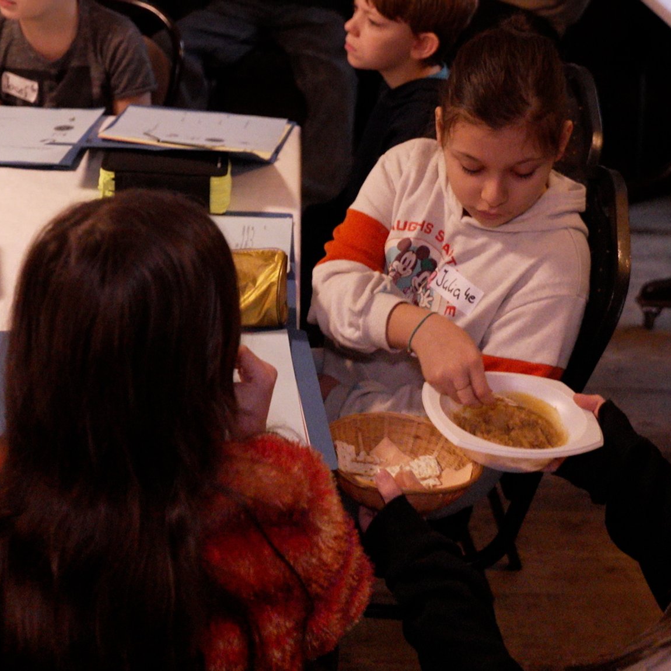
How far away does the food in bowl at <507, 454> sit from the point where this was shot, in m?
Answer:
about 1.52 m
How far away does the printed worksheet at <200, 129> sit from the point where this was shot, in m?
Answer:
about 2.07 m
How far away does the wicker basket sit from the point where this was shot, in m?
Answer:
about 1.73 m
